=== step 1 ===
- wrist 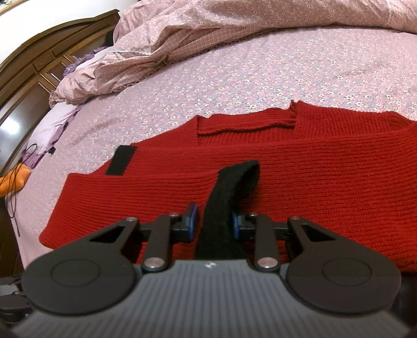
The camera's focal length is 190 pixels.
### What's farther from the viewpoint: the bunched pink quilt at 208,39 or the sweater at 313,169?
The bunched pink quilt

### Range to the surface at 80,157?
0.380 metres

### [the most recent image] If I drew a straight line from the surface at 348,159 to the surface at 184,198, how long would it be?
0.153 metres

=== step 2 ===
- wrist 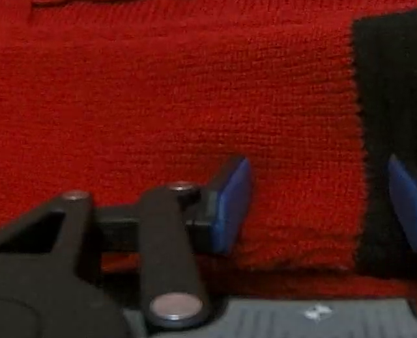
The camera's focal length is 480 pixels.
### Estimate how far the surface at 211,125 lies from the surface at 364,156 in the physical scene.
0.059 metres

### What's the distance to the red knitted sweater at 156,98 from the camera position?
0.202 metres

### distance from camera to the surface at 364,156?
0.154 metres

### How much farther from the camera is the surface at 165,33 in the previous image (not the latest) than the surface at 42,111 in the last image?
0.246 metres

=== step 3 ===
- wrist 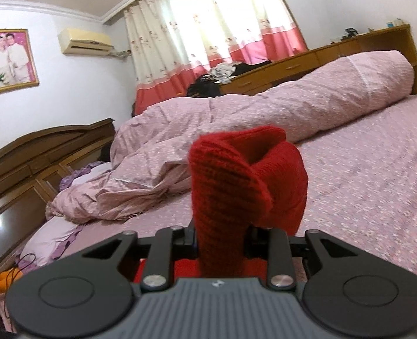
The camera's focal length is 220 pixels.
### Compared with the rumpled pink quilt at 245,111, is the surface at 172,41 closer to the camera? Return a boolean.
False

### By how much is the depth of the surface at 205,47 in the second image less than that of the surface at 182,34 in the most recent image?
2.179 metres

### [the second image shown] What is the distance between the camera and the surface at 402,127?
0.150 metres

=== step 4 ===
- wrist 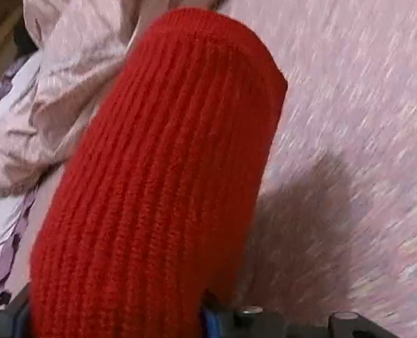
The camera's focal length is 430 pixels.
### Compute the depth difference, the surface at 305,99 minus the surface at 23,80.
-1.108 metres

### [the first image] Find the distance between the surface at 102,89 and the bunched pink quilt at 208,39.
0.436 metres

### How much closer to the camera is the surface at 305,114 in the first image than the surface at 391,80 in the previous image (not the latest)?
0.305 metres

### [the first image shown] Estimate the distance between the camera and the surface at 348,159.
0.140 metres

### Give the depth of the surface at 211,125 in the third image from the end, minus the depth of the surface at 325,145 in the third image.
-0.362 metres

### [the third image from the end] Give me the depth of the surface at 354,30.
0.174 metres

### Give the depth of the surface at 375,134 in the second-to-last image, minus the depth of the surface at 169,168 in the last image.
0.330 metres

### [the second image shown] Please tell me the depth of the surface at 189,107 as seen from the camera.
0.194 metres

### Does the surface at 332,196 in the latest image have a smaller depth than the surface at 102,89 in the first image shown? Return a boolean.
True

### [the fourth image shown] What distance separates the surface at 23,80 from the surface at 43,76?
0.811 metres

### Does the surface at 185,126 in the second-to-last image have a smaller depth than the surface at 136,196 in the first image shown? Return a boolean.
False

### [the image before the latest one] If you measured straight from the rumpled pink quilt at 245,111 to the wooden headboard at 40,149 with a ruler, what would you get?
1.489 metres

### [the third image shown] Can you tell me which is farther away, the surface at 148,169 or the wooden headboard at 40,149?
The wooden headboard at 40,149

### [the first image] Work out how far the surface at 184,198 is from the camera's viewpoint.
0.174 metres

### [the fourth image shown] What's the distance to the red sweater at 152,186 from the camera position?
0.118 metres

